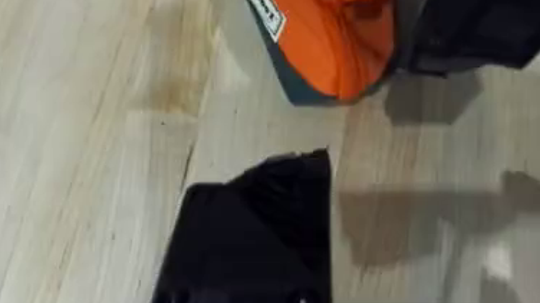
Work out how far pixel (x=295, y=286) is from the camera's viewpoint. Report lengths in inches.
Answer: 5
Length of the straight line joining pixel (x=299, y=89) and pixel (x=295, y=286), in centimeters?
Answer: 20
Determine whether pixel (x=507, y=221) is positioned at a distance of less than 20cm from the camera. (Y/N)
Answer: N
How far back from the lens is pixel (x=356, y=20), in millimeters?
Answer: 249
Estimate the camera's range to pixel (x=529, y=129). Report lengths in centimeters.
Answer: 30
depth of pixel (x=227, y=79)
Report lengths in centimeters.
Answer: 33
